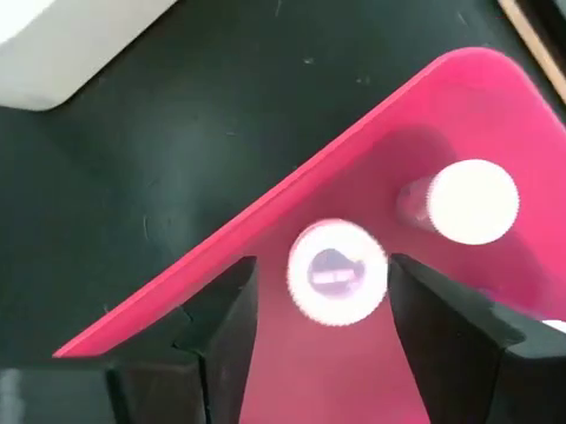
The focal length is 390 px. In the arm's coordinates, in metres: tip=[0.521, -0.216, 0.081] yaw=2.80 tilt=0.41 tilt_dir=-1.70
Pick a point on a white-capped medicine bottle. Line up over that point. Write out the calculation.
White-capped medicine bottle: pixel (335, 272)
Spot straight below the gripper: (331, 273)
Gap right in the image ≈ 0.002 m
Gap up in the image ≈ 0.000 m
Image right, in the arm's axes = (cos(yaw), sin(yaw)) = (cos(2.80), sin(2.80)) = (-0.942, 0.335)
Image up, in the arm's axes = (-sin(yaw), cos(yaw)) = (-0.335, -0.942)
Move = gap right * image right + gap up * image up = 0.002 * (-0.942, 0.335) + 0.000 * (-0.335, -0.942) = (-0.002, 0.001) m
Target = tip + move = (0.521, -0.216) + (-0.002, 0.001) = (0.519, -0.215) m
Distance to move = sqrt((-0.002)^2 + 0.001^2) = 0.002 m
Already lined up (within 0.02 m)? 0.002 < 0.02, so yes
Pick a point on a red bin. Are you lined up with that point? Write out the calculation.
Red bin: pixel (309, 200)
Spot straight below the gripper: (331, 273)
Gap right in the image ≈ -0.009 m
Gap up in the image ≈ 0.024 m
Image right, in the arm's axes = (cos(yaw), sin(yaw)) = (cos(2.80), sin(2.80)) = (-0.942, 0.335)
Image up, in the arm's axes = (-sin(yaw), cos(yaw)) = (-0.335, -0.942)
Move = gap right * image right + gap up * image up = -0.009 * (-0.942, 0.335) + 0.024 * (-0.335, -0.942) = (0.000, -0.026) m
Target = tip + move = (0.521, -0.216) + (0.000, -0.026) = (0.521, -0.242) m
Distance to move = sqrt(0.000^2 + (-0.026)^2) = 0.026 m
Lined up (within 0.02 m)? 0.026 >= 0.02, so no
